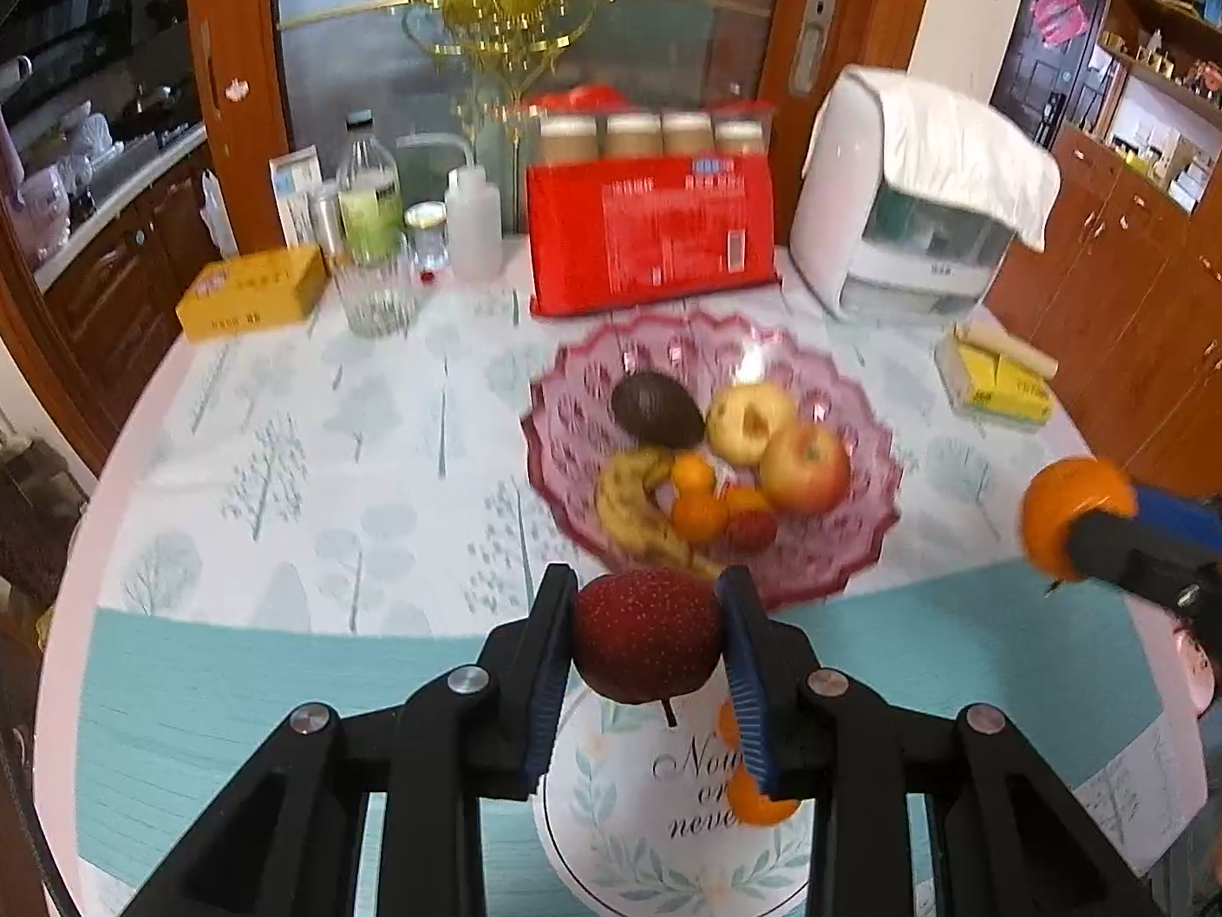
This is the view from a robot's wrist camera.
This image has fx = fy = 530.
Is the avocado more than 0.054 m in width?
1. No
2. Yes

2

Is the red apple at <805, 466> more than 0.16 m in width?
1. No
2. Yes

1

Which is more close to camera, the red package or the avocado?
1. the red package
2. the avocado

2

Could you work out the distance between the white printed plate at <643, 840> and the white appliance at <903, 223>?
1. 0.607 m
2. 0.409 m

1

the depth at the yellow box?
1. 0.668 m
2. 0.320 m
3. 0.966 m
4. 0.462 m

4

